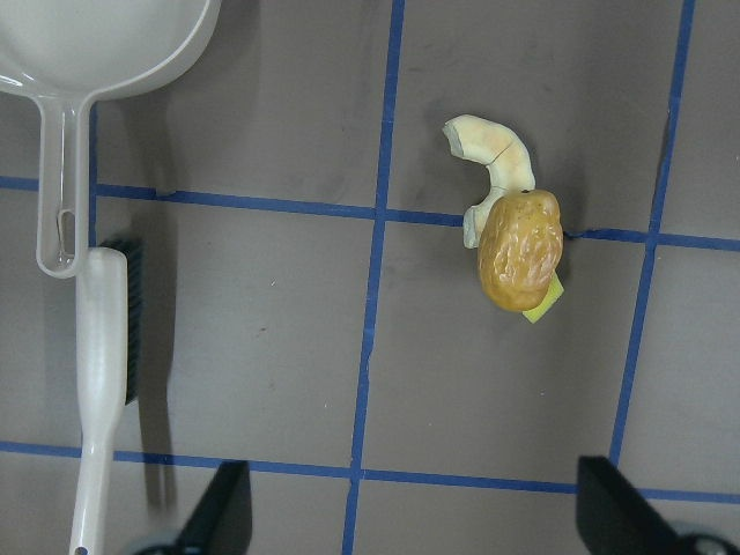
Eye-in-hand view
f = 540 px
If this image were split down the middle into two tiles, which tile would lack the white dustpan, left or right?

right

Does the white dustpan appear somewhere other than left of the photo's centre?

no

